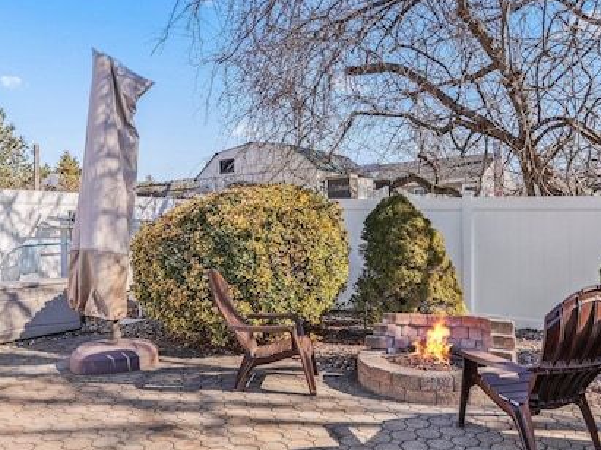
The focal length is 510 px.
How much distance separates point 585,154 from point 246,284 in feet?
14.1

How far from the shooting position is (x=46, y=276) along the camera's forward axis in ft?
23.7

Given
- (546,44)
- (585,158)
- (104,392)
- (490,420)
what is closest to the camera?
(490,420)

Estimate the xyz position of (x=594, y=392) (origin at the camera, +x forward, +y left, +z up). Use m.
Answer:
(3.93, -2.27, -1.29)

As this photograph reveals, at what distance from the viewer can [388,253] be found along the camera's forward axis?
226 inches

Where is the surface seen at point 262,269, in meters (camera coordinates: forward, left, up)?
(5.02, 0.37, -0.43)

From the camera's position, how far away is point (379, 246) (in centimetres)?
581

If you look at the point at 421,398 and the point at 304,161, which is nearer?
the point at 421,398

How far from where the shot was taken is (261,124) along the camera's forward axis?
586 cm

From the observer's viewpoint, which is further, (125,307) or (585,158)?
(585,158)

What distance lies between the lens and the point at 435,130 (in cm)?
604

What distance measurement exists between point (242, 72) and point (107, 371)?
3.18 metres

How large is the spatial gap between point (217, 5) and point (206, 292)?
8.82ft

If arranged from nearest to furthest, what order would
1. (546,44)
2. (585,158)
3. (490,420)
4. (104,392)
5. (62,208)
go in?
1. (490,420)
2. (104,392)
3. (546,44)
4. (585,158)
5. (62,208)

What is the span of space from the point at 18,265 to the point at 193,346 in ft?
9.05

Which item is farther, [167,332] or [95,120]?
[167,332]

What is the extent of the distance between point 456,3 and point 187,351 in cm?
445

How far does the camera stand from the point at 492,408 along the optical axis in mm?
3710

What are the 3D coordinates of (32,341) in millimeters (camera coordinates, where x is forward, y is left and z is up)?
(5948, 3030, -1314)

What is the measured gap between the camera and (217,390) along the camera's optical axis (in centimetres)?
415

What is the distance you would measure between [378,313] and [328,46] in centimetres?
296

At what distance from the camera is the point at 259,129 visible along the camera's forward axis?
19.4 feet

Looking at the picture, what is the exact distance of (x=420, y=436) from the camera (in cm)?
323
